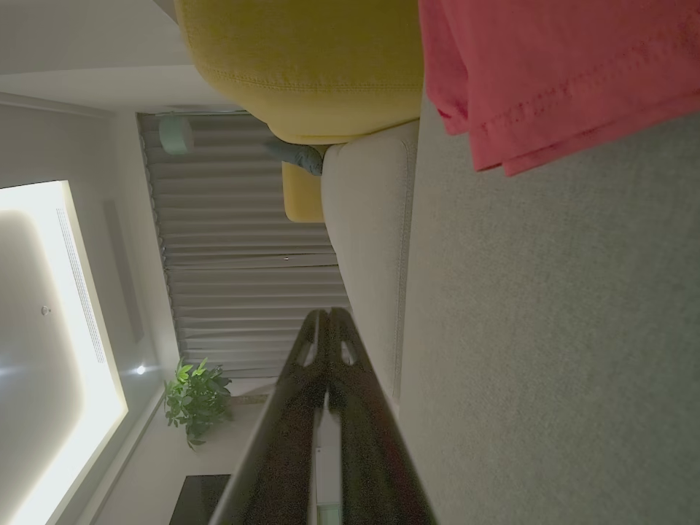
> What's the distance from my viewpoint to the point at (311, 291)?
4064 millimetres.
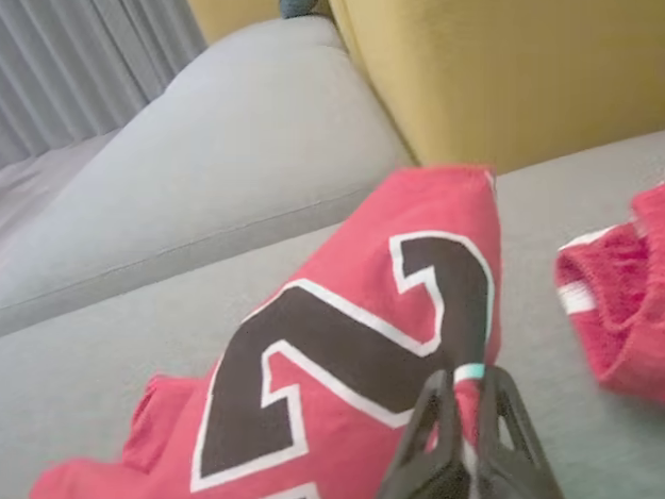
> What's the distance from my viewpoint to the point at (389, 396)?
101 millimetres.
